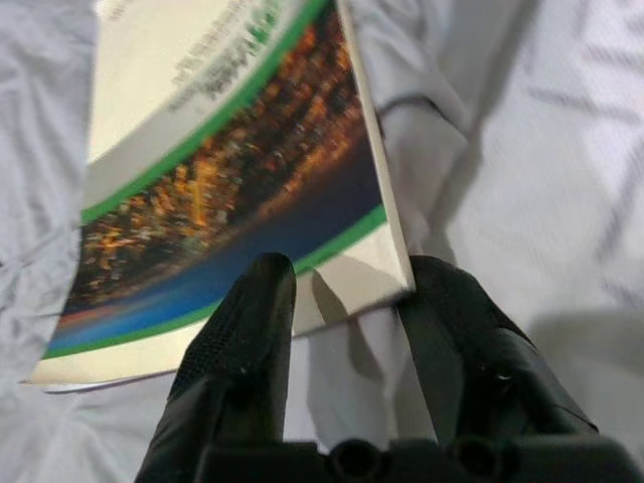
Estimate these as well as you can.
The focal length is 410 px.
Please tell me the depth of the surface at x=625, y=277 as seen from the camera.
4.9 in
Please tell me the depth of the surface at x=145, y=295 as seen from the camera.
7.0 in
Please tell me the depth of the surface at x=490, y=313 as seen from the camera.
2.8 in
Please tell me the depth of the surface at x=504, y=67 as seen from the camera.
5.5 in
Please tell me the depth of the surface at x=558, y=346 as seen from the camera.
5.2 in
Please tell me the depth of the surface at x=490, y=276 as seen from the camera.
5.5 in
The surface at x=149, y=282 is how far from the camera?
7.0 in
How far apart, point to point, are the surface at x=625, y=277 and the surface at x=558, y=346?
1.2 in
